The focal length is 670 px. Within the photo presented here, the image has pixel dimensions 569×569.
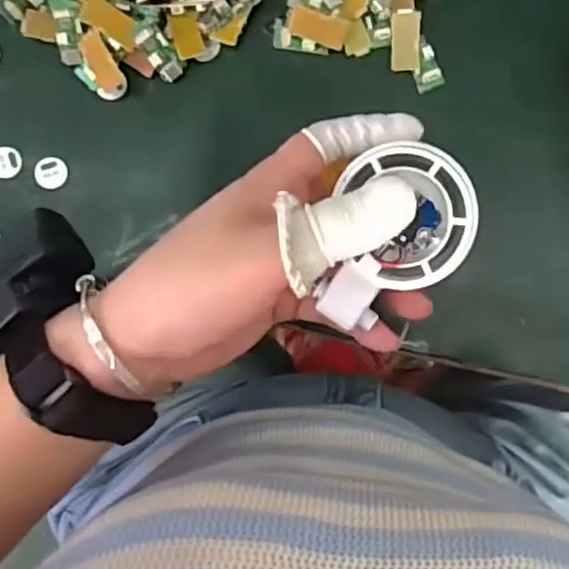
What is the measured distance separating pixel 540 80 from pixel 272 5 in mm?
154

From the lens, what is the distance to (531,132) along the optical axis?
361 mm

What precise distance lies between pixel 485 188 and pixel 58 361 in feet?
0.77

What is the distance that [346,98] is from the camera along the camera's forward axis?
14.47 inches

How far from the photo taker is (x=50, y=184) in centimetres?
37.1

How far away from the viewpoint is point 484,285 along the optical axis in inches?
13.97

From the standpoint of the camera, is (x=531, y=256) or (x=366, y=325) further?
(x=531, y=256)

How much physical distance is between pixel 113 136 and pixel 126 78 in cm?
3.3

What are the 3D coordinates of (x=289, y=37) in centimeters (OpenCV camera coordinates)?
(0.4, -13.4, 36.2)

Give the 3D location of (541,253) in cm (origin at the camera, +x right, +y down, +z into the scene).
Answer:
(14.1, -1.7, 35.7)

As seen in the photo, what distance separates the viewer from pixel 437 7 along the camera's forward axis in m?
0.37

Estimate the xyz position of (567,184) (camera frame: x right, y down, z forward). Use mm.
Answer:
(157, -55, 359)

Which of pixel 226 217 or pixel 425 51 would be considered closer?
pixel 226 217

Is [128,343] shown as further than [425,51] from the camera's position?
No

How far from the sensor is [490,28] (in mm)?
365

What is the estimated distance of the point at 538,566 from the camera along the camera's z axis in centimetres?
23.0

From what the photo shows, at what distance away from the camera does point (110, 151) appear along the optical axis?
372 mm

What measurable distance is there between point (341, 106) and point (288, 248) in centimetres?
15.8

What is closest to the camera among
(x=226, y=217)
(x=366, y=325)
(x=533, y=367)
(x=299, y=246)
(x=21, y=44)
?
(x=299, y=246)

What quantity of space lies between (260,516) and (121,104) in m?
0.24

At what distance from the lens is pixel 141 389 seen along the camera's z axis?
27.2 centimetres

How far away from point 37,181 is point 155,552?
0.22 metres

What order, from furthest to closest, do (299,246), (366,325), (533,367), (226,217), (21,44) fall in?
(21,44) → (533,367) → (366,325) → (226,217) → (299,246)
